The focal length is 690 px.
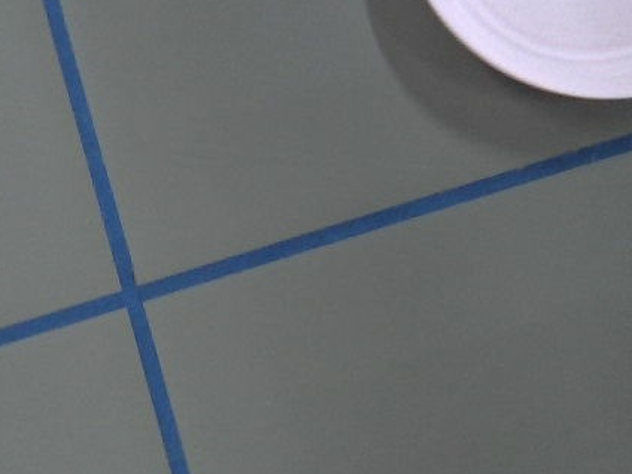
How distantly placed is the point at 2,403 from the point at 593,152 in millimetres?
370

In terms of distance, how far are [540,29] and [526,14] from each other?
1.2 centimetres

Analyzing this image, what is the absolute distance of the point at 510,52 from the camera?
40.1 cm

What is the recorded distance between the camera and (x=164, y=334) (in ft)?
1.289

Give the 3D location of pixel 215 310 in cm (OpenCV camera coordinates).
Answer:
(-5.8, 4.3, 39.6)

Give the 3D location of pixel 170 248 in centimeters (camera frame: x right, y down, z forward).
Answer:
(-8.4, 0.6, 39.8)

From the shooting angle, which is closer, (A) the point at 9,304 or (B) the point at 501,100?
(A) the point at 9,304

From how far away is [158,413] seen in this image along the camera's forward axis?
389mm

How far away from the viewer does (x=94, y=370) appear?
1.274ft

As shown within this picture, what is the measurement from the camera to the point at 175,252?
0.398m

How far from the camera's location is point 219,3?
41.2 centimetres

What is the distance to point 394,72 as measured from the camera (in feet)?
1.359

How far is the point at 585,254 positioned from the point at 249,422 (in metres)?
0.214

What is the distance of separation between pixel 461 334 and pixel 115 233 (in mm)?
208

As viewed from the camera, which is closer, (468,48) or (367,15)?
(468,48)

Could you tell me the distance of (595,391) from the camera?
405 millimetres

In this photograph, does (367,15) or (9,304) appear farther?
(367,15)

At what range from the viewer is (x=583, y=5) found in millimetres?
419

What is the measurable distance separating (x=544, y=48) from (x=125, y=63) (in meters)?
0.243

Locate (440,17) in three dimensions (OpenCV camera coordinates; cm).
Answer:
(6.7, -12.0, 38.7)

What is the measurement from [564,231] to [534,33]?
11.6 centimetres
